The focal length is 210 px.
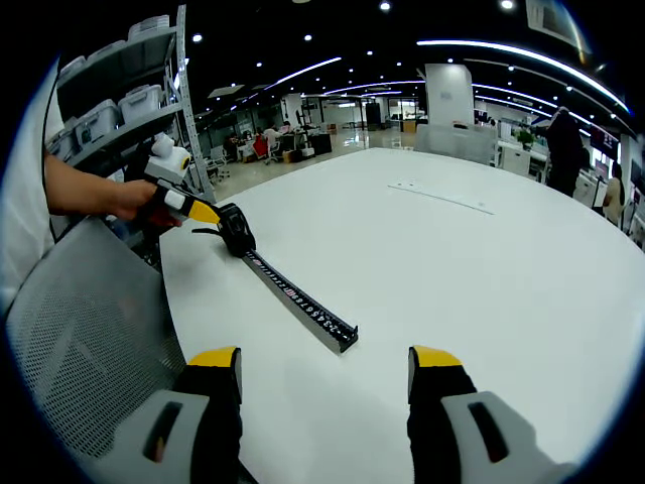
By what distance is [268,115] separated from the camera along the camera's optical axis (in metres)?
5.342

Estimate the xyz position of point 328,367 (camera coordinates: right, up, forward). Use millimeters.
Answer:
(1, -113, 181)

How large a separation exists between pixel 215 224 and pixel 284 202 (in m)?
0.197

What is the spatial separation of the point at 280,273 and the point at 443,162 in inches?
32.26

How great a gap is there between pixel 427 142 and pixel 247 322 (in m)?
1.194

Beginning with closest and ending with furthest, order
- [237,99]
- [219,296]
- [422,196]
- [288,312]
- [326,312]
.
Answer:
[326,312] < [288,312] < [219,296] < [422,196] < [237,99]

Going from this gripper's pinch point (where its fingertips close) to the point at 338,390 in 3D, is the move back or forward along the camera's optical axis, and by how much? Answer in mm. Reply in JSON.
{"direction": "forward", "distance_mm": 34}

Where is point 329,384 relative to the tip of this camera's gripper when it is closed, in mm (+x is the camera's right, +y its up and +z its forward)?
(-2, -62, 40)

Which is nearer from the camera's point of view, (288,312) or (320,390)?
(320,390)

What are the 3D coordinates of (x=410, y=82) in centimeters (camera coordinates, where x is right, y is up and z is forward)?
(243.5, 483.2, 442.0)

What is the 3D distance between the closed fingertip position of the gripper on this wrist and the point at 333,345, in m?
0.084

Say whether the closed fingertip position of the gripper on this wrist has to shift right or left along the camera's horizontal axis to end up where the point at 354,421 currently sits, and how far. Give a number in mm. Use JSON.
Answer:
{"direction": "right", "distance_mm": 19}

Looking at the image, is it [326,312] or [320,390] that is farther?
[326,312]

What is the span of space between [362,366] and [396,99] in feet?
22.528

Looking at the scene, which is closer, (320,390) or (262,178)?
(320,390)

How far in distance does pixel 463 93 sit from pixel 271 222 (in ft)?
19.801

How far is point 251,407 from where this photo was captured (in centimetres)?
14.8

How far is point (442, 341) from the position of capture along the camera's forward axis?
0.180 m

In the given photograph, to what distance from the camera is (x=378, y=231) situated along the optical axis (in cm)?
36.6

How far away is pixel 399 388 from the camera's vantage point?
151 mm

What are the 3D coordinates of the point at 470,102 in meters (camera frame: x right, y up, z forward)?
(3.615, 3.691, 3.484)

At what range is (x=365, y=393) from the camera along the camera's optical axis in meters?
0.153

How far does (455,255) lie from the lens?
283 mm

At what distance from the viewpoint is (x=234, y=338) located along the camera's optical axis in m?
0.218

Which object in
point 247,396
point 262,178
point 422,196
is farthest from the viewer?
point 262,178

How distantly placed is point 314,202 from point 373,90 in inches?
258.34

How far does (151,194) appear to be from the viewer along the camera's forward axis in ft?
0.797
